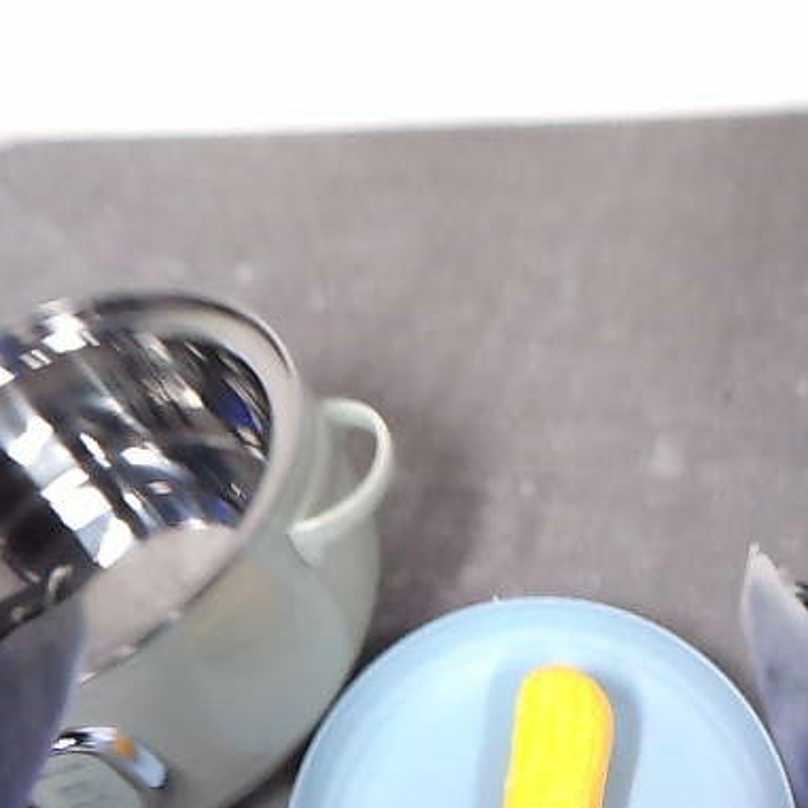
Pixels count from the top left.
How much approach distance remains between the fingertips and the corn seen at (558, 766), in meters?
0.177 m
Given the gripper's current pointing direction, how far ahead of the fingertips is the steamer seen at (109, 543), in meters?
0.346 m
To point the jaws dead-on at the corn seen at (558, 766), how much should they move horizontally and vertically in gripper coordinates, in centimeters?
5.3 cm right, then 18.7 cm down
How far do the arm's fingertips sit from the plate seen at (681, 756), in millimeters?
303 mm
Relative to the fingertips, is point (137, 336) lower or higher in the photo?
Higher
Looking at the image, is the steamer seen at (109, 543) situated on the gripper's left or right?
Left
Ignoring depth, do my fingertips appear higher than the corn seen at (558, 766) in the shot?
Yes
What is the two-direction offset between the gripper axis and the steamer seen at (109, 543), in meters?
0.170 m left, then 0.184 m down
